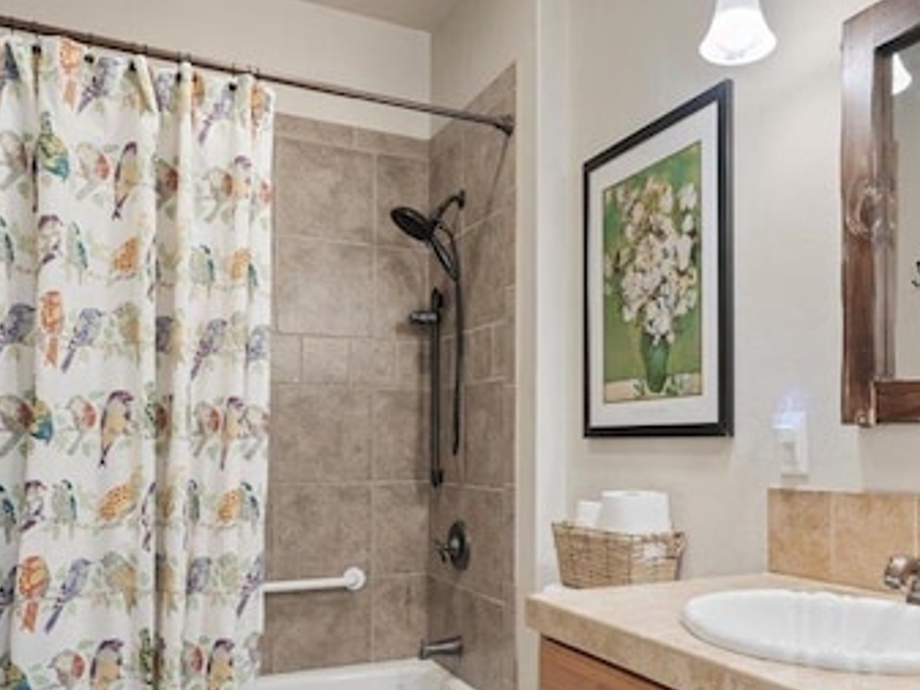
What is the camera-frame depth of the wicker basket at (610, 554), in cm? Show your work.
Opposite edges: (554, 550), (683, 563)
Physical span across the line of sight ≈ 30.6 cm
Span in pixels = √((683 - 554)² + (563 - 550)²) = 130 px
Focal length ≈ 830 px
Distance = focal length × physical span / span in pixels = 830 × 30.6 / 130 = 195.4 cm
